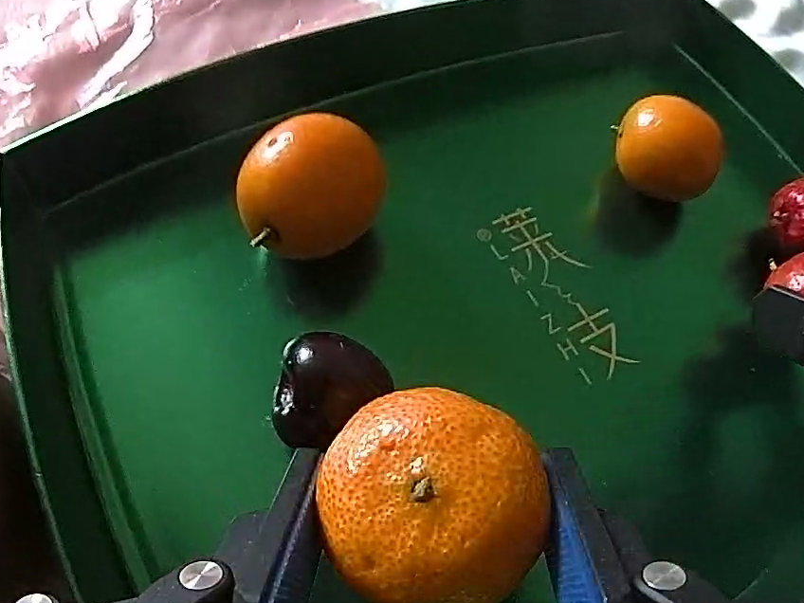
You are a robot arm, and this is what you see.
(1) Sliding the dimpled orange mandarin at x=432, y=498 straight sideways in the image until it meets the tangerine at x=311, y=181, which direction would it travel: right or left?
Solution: left
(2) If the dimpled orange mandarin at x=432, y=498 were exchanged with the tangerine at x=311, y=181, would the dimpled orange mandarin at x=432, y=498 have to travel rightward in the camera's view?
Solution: no
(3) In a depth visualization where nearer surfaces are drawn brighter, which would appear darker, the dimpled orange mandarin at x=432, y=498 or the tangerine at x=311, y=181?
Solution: the tangerine
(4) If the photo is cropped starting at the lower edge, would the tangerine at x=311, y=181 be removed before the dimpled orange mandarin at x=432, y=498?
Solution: no
